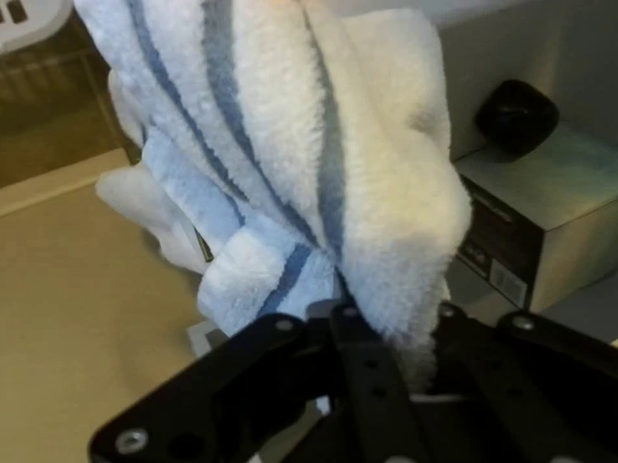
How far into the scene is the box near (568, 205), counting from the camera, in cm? 37 cm
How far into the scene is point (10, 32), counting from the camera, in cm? 65 cm
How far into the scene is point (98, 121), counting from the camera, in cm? 104 cm
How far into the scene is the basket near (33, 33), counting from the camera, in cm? 66 cm
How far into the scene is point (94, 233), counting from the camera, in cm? 97 cm
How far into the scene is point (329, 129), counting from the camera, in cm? 12 cm
